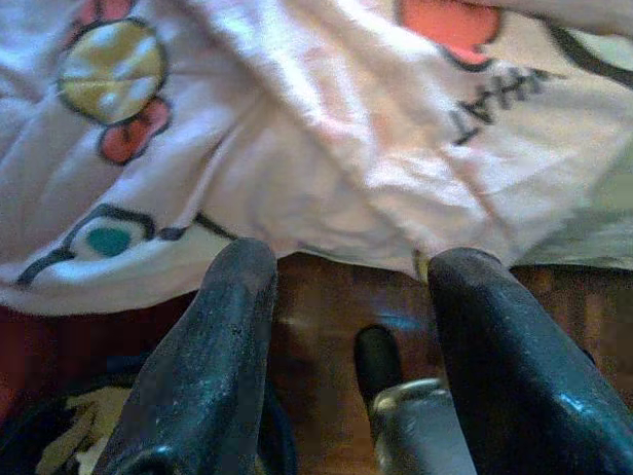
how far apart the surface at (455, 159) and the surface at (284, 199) Looks like 0.113m.
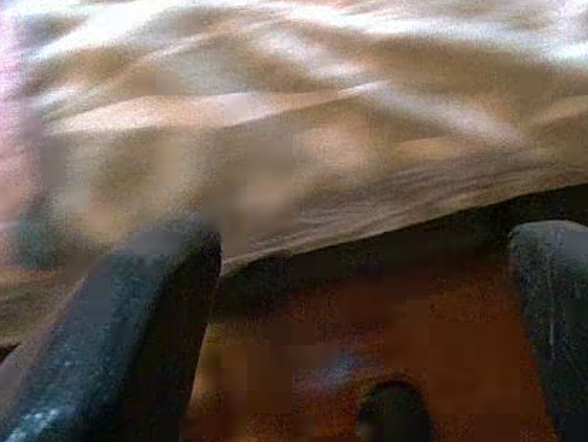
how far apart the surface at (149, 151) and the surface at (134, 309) Looks like 0.232m.
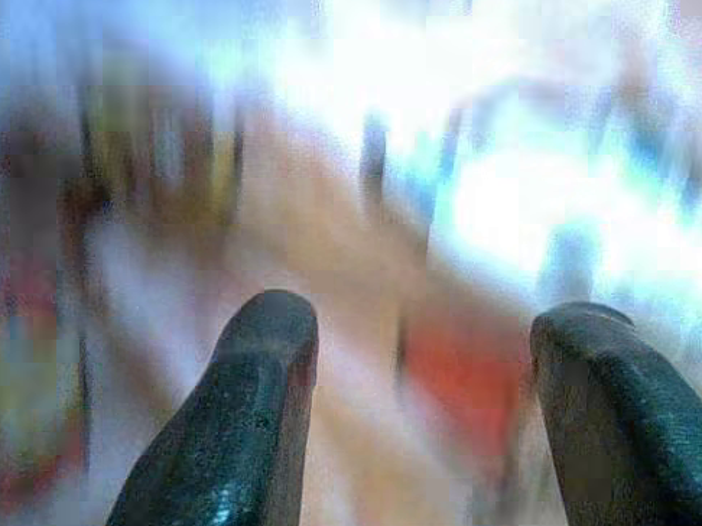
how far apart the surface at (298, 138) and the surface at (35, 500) Looks like 0.208m.
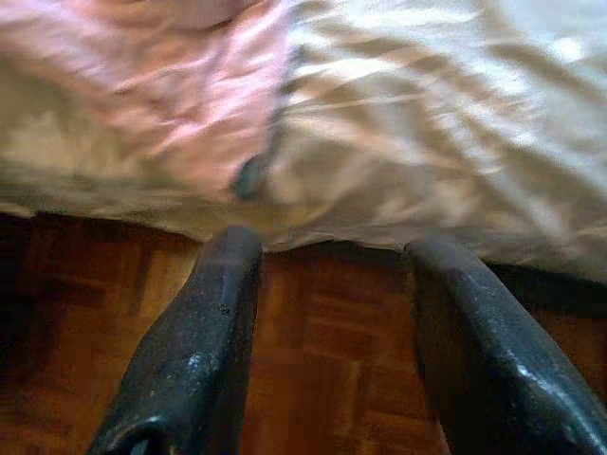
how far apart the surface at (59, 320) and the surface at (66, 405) Looks like 0.180m.
